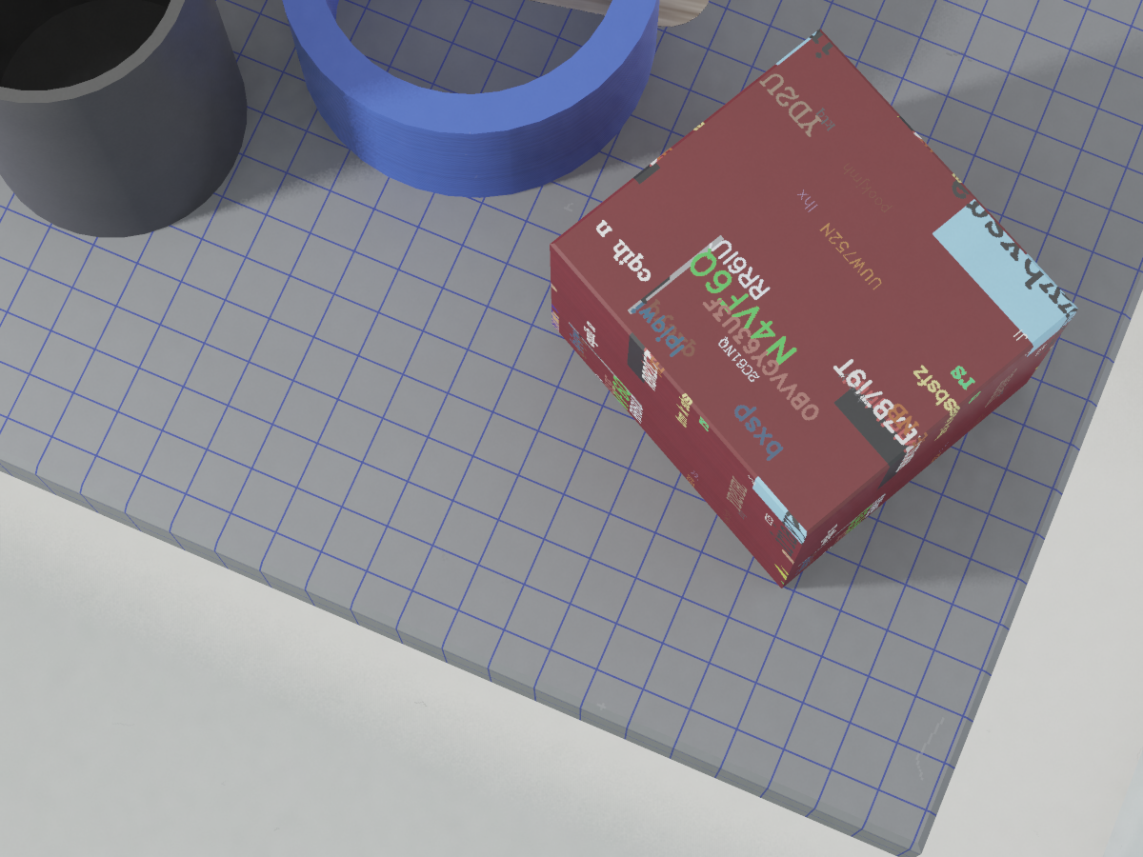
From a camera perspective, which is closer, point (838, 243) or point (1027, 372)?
point (838, 243)

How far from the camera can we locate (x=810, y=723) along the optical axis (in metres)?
0.623

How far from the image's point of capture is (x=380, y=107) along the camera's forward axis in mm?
610

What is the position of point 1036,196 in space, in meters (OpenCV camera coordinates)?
(0.123, -0.061, 0.656)

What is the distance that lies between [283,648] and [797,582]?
76.6cm

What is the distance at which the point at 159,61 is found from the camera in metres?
0.568

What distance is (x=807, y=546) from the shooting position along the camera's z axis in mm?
584

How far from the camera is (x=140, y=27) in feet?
2.175

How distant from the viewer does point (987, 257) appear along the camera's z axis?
0.579 m

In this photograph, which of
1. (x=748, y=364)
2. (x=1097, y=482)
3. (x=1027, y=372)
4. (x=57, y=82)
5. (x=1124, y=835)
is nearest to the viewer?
(x=748, y=364)

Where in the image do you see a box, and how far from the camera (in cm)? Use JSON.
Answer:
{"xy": [802, 306], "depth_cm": 57.6}

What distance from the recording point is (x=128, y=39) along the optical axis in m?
0.662

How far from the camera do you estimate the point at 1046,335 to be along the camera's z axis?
0.575 meters

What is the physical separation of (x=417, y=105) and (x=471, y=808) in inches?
30.88

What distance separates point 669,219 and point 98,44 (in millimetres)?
177

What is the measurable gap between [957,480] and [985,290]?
7.6cm

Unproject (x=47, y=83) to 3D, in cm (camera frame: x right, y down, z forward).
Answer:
(-13.9, -9.1, 65.9)

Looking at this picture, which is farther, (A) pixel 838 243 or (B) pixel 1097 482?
(B) pixel 1097 482
